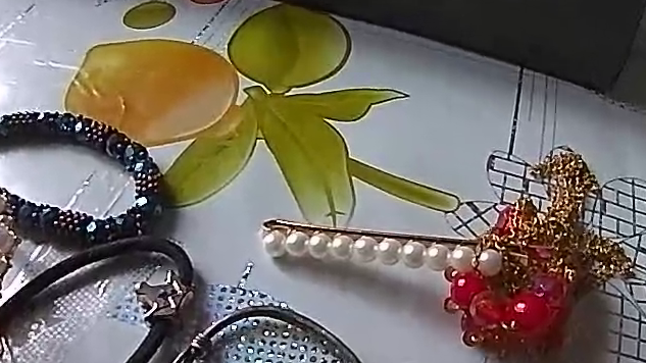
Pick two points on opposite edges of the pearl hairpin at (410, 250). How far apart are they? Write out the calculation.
Real size ≈ 5.7 cm
Endpoints: (261, 236), (503, 259)
Apparent size = sqrt((503 - 261)^2 + (259 - 236)^2) = 243 px
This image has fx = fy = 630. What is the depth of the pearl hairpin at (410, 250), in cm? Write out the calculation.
Distance = focal length * real size / apparent size = 630 * 5.7 / 243 = 14.8 cm
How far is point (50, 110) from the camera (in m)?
0.188
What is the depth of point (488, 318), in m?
0.119
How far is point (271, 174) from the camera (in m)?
0.167
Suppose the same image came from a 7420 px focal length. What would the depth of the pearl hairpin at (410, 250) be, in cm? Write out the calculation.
Distance = focal length * real size / apparent size = 7420 * 5.7 / 243 = 174.0 cm
